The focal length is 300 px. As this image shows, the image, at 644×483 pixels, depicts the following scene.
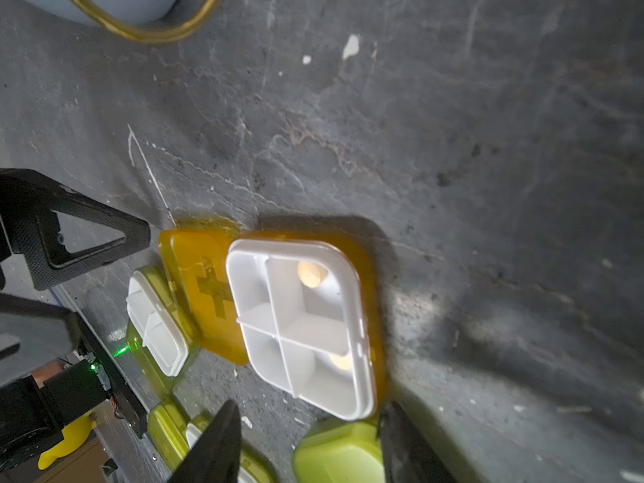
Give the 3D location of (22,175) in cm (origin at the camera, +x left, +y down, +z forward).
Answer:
(16.9, -3.5, 16.6)

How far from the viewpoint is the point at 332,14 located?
92 millimetres

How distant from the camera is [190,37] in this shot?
0.428 ft

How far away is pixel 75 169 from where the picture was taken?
10.57 inches

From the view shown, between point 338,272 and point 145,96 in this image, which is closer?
point 338,272

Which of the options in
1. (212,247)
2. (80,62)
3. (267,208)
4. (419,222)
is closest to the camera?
(419,222)

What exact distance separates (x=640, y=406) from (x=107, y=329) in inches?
18.33

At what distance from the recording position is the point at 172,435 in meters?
0.275

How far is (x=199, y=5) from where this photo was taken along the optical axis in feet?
0.400

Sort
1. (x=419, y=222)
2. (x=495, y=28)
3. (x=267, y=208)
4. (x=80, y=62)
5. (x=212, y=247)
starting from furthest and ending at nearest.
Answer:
(x=80, y=62) → (x=212, y=247) → (x=267, y=208) → (x=419, y=222) → (x=495, y=28)

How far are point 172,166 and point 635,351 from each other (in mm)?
198

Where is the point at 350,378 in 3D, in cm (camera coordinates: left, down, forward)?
(-1.1, 5.1, 11.9)

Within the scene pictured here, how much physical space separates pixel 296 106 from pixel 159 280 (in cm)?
16.3

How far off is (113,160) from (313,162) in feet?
0.594

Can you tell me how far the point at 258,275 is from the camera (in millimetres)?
130

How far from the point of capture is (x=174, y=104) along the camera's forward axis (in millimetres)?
152

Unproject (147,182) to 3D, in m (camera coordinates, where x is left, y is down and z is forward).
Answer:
(0.114, -0.036, 0.194)

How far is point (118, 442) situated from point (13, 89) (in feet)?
1.923

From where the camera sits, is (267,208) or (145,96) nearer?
(267,208)

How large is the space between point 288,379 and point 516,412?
0.268 ft

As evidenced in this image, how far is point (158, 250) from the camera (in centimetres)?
21.4

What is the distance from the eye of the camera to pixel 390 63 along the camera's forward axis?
8.7 centimetres

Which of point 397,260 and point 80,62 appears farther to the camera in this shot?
point 80,62
